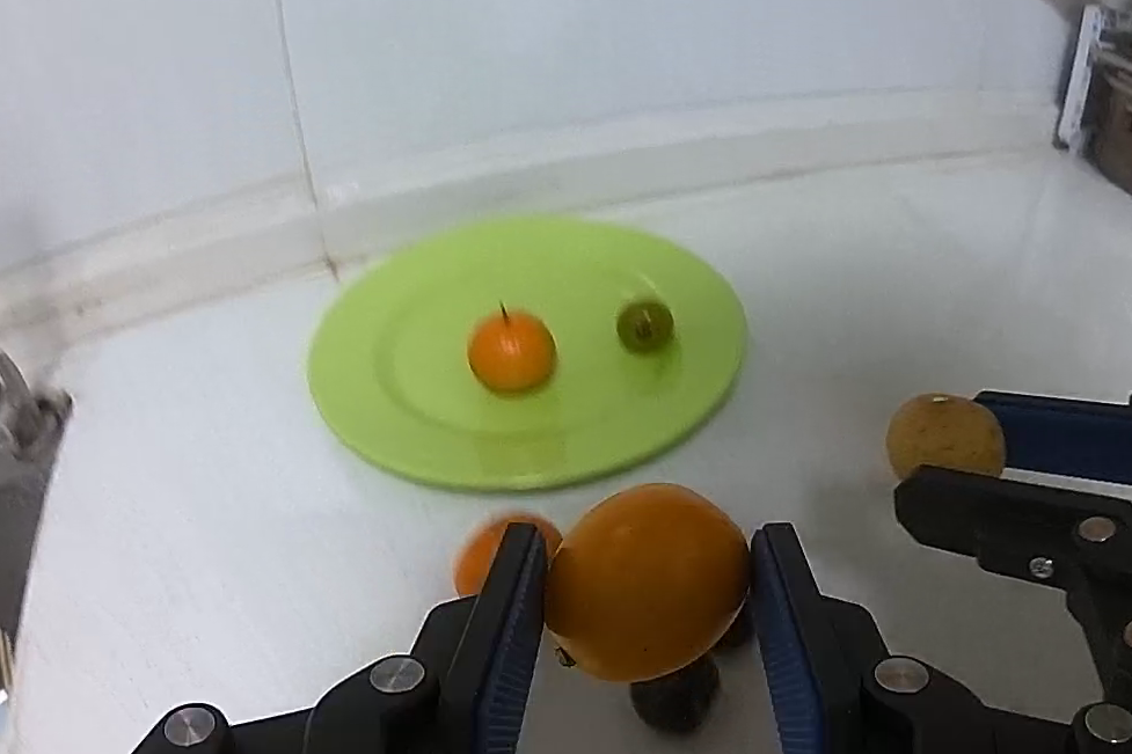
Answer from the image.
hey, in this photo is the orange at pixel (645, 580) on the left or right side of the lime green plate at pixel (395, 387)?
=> right
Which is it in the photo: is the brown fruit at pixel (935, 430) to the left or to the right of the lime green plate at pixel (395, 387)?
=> right
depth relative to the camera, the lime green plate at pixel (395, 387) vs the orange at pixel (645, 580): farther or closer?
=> farther
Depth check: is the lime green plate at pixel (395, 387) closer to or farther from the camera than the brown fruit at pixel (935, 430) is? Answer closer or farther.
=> farther
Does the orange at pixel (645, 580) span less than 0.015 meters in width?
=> No
